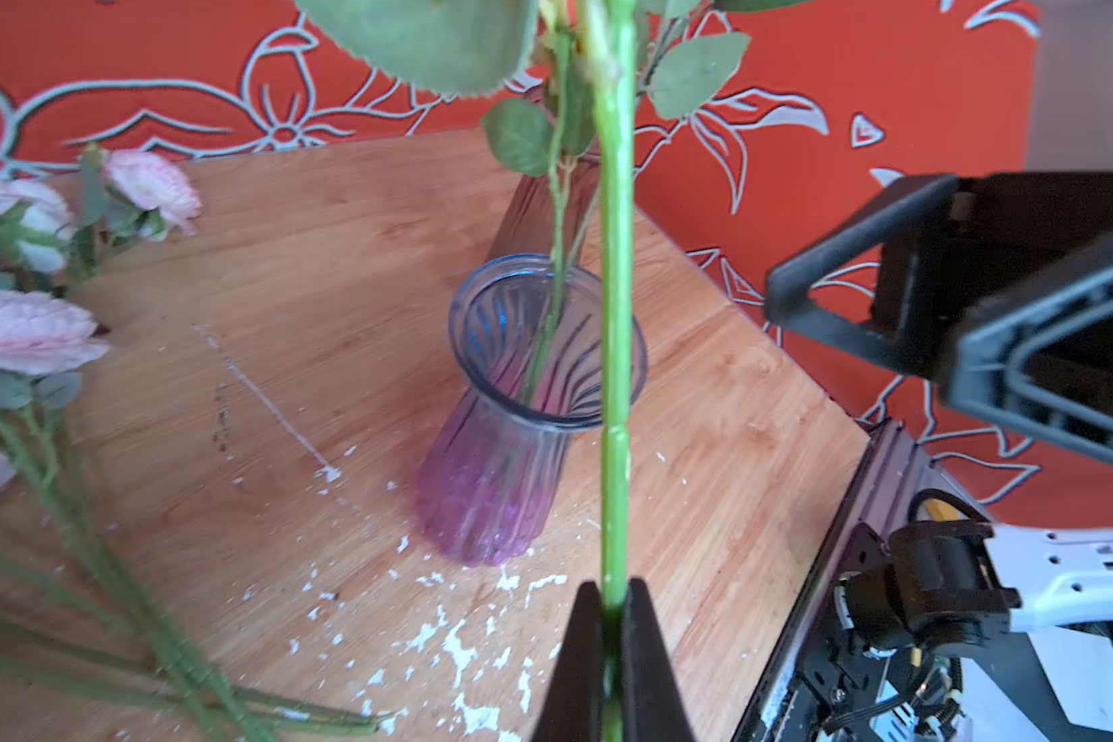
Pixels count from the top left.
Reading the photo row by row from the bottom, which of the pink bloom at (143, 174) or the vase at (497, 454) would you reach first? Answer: the vase
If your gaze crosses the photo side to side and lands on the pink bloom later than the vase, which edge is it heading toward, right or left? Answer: left
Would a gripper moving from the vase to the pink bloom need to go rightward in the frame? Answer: no
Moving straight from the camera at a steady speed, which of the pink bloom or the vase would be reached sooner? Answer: the vase
